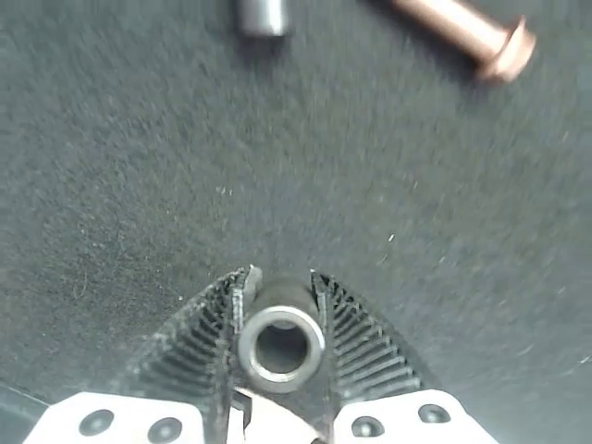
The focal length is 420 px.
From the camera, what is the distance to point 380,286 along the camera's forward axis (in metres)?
0.176

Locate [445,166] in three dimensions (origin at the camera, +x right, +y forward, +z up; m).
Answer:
(0.058, 0.161, 0.019)

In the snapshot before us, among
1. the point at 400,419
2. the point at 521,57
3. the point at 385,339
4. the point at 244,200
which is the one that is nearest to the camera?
the point at 400,419

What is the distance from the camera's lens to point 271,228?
0.554 feet

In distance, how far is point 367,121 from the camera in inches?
6.14

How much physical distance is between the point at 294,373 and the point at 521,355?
0.129 m

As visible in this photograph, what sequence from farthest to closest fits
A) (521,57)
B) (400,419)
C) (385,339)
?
(521,57) > (385,339) > (400,419)

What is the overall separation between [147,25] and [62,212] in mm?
79

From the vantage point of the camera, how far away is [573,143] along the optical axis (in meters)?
0.158

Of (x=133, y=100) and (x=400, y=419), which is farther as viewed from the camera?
(x=133, y=100)

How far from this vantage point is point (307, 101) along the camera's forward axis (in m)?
0.154

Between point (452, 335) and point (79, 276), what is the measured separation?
0.161m

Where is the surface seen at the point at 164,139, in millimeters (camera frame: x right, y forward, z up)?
(-48, 158, 29)

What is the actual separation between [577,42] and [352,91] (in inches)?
3.16

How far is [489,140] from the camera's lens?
158mm

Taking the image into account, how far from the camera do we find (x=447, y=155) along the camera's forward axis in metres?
0.160

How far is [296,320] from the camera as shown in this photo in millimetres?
109

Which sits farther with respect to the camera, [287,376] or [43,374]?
[43,374]

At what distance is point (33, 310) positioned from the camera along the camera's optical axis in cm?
18.1

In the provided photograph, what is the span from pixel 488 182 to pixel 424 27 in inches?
2.48

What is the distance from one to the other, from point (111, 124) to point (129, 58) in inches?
0.97

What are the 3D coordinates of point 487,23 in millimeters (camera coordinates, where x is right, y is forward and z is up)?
(63, 137, 62)
